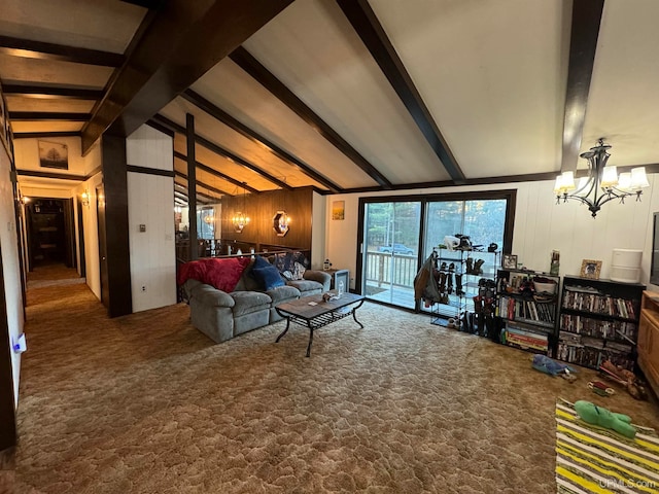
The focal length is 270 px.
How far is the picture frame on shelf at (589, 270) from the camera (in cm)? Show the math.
Edge pixels: (580, 269), (601, 269)
True span ~ 26.6 cm
Span in the image = 601 - 580 = 21 px
Depth = focal length * true span / span in the image = 270 * 26.6 / 21 = 342.0 cm
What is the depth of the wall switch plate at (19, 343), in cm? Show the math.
Edge pixels: (21, 333), (21, 353)
True span ~ 17.5 cm
Span in the image = 353 - 333 = 20 px
Depth = focal length * true span / span in the image = 270 * 17.5 / 20 = 236.2 cm
